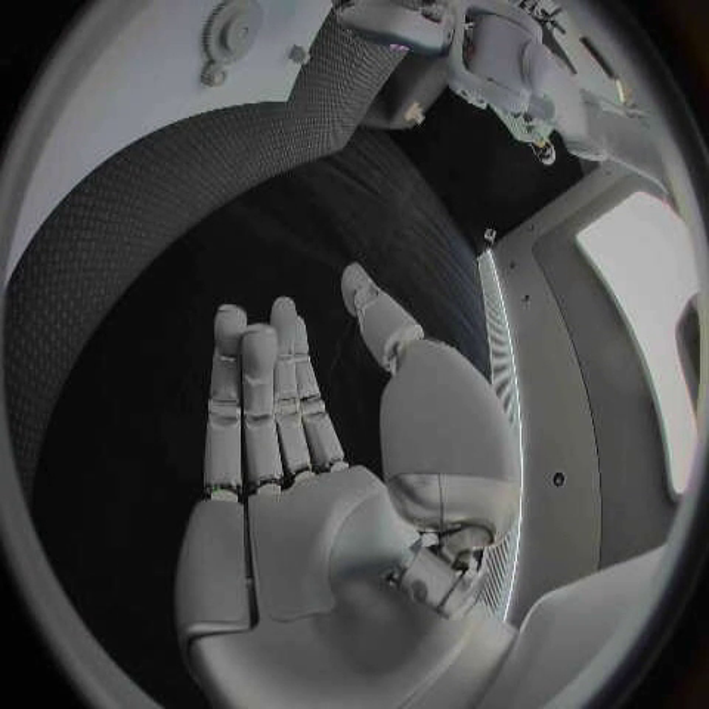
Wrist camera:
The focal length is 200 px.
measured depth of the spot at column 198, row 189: 0.190m.
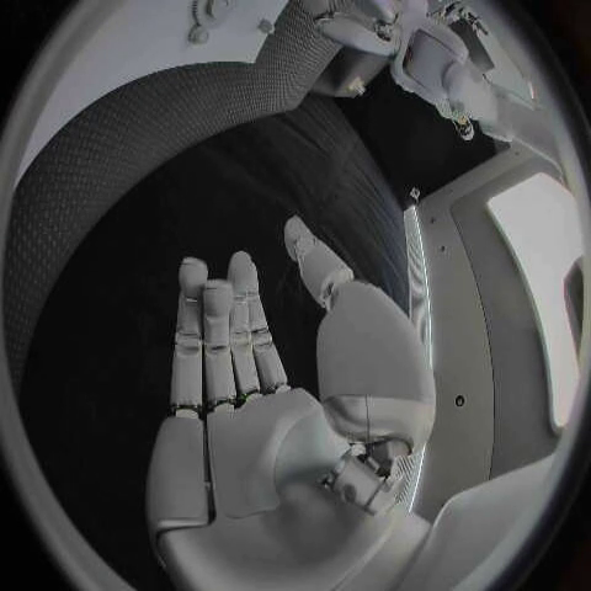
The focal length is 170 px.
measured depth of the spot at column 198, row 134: 0.243m.
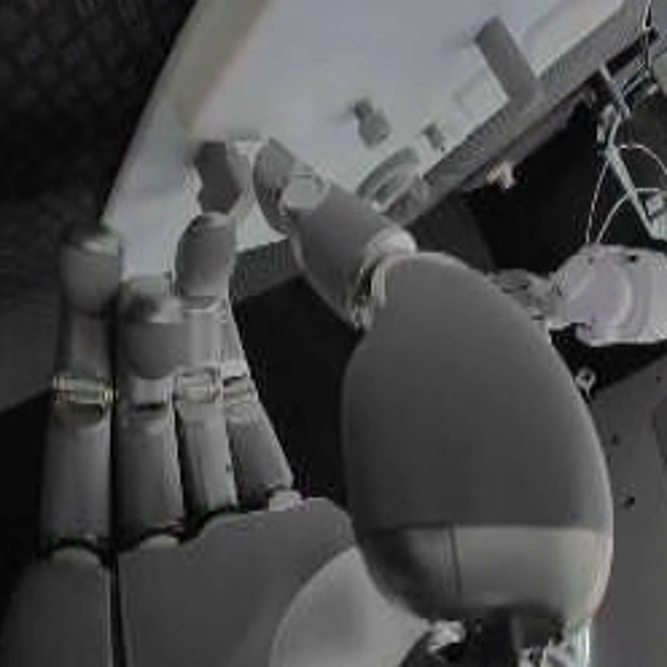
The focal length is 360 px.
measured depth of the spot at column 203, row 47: 0.077m.
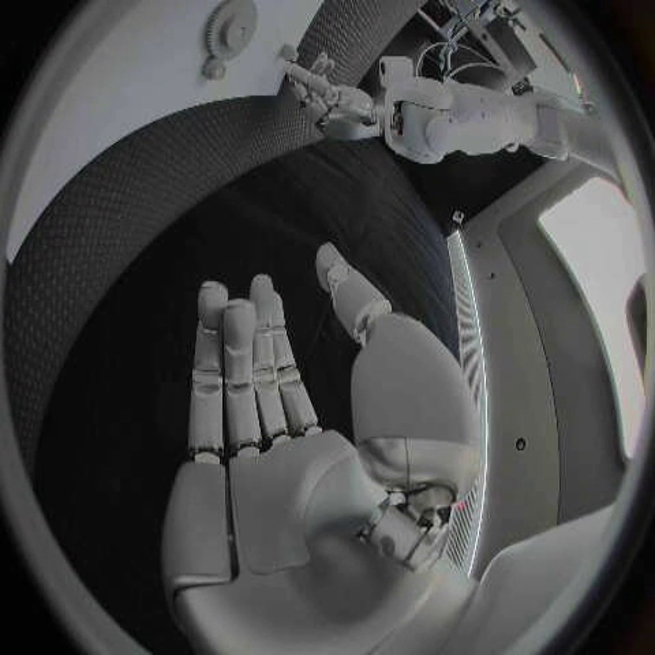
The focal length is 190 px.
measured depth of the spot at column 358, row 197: 1.213m.
